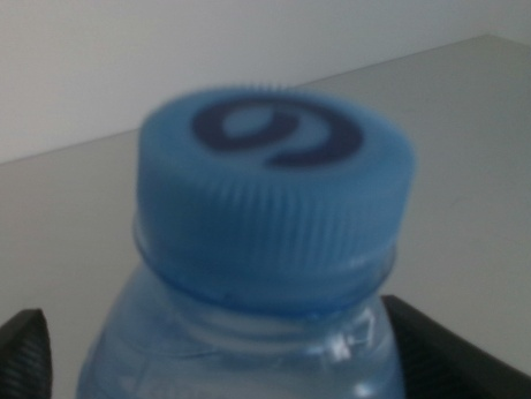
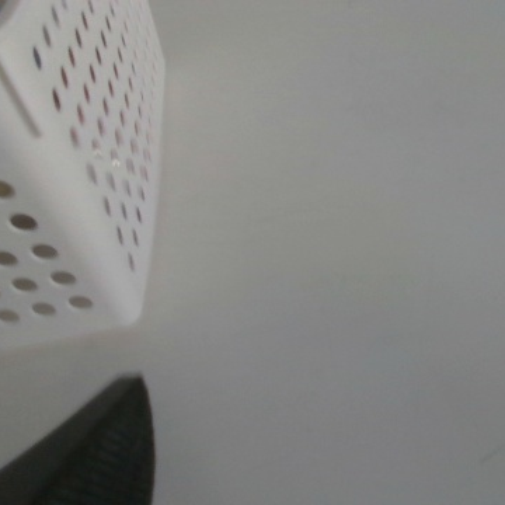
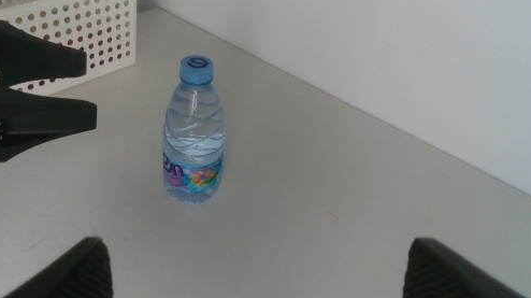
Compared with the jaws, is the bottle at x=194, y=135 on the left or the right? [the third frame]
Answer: Hmm, left.
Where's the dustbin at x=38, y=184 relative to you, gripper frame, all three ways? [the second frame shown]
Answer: 0.102 m to the left, 0.013 m up and 0.110 m forward from the fingertips.
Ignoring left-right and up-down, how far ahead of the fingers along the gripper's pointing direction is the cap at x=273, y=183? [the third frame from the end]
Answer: That'd be 0.232 m.
